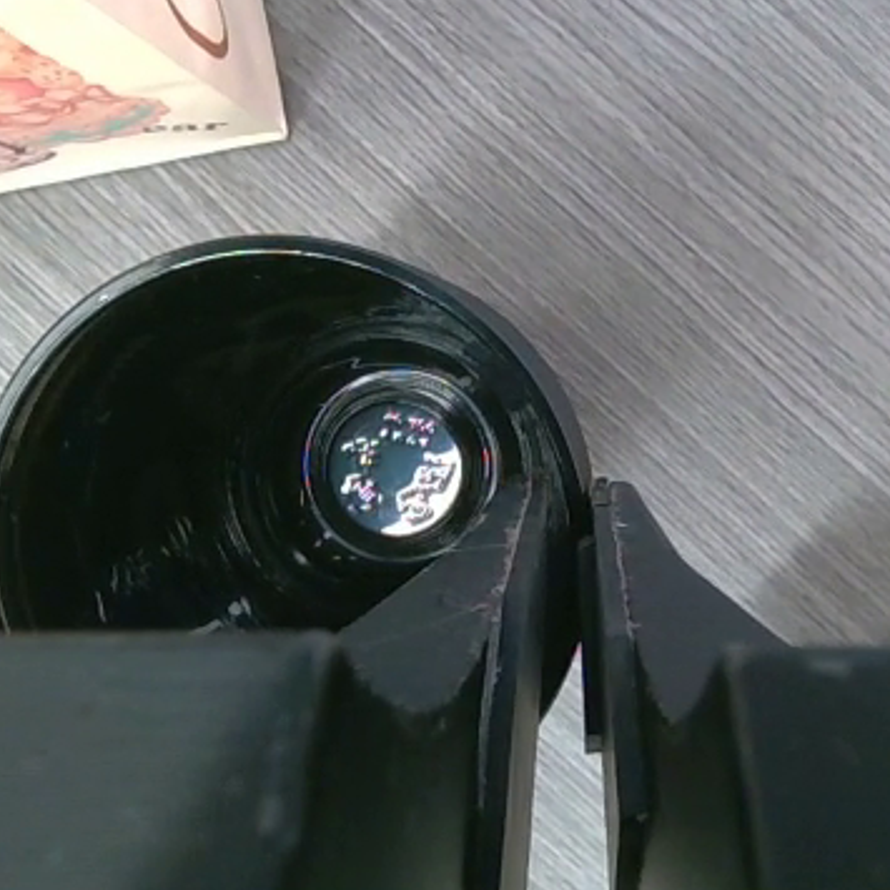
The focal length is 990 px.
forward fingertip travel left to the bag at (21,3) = 7.0 cm
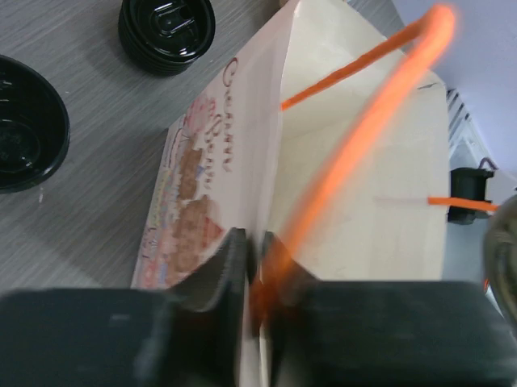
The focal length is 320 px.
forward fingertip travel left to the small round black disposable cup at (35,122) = 14.0 cm
